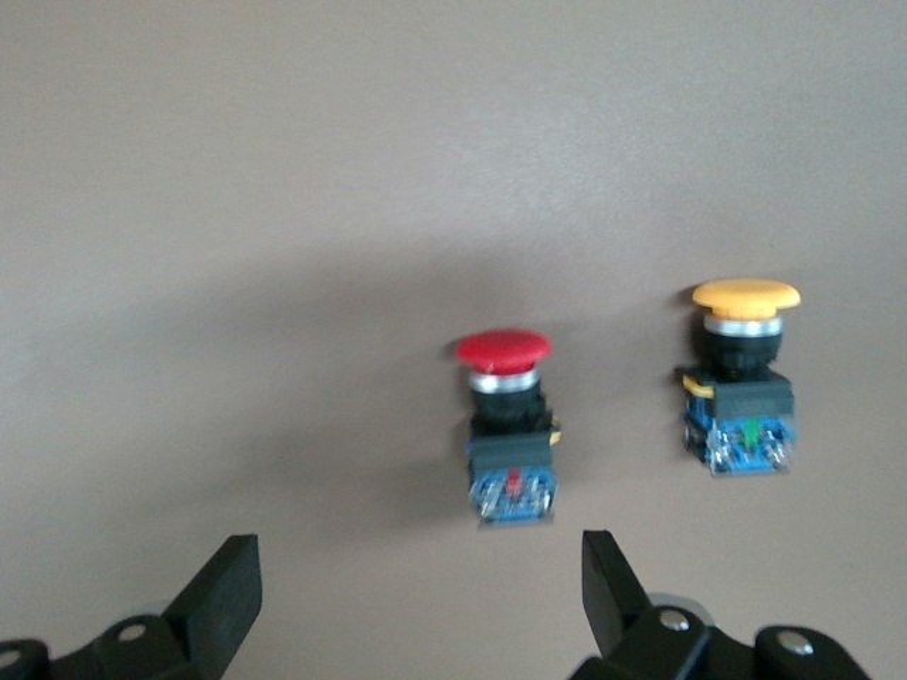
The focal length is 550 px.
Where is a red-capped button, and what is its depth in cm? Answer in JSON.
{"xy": [512, 350], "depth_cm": 21.7}
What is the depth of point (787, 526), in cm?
26.2
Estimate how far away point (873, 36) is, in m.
0.22
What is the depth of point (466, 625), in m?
0.27
